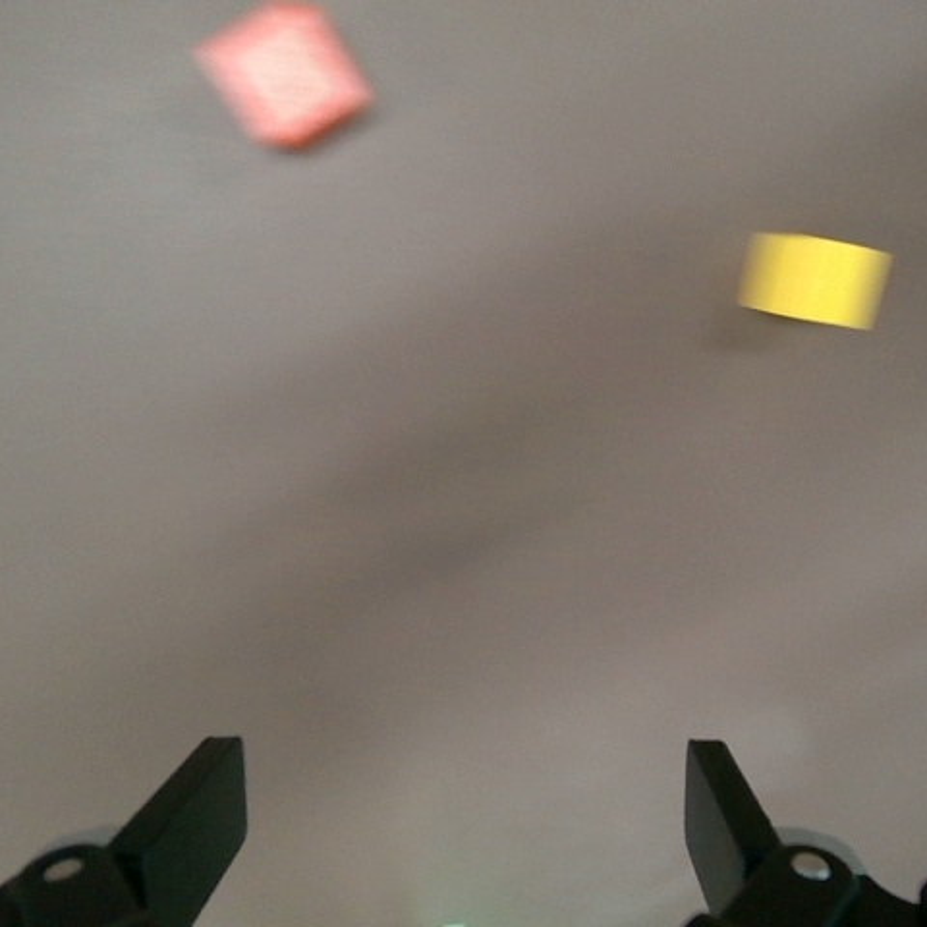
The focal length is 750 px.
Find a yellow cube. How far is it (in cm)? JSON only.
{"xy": [817, 280], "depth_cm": 46.9}
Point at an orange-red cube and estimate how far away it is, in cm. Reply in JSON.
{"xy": [284, 74], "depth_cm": 36.5}
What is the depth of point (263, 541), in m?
0.483
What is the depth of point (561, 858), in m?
0.615
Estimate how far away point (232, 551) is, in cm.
48.0
